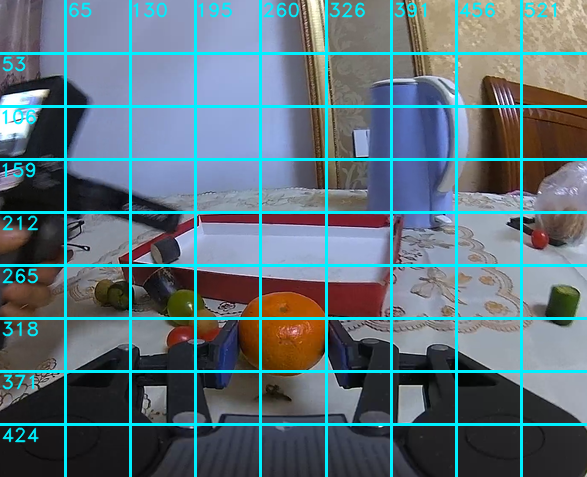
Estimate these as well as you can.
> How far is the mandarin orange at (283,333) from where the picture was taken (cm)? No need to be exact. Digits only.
12
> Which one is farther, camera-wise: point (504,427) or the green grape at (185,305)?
green grape at (185,305)
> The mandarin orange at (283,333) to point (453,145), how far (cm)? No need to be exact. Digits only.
37
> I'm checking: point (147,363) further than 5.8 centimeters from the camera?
yep
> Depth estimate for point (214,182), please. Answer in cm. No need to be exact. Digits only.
116
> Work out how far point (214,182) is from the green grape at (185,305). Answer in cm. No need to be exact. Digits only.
96
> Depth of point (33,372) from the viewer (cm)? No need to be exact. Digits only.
20
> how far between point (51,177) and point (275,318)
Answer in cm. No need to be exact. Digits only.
16
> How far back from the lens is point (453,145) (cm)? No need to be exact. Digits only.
38
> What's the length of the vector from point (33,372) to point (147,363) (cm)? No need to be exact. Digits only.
24
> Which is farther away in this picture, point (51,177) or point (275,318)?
point (51,177)
